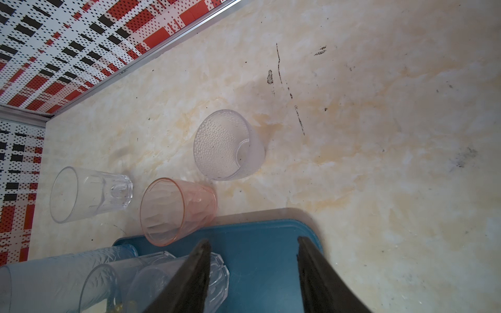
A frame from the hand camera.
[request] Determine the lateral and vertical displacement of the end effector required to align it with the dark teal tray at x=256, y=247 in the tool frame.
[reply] Right 0.2 inches, down 4.7 inches
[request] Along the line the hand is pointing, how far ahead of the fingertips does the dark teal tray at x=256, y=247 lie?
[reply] About 3.7 inches
